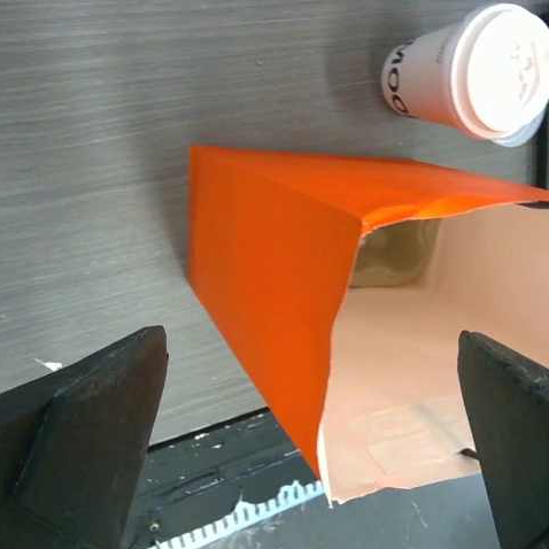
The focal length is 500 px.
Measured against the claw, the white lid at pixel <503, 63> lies right.
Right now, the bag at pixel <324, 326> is 2.9cm from the gripper tips.
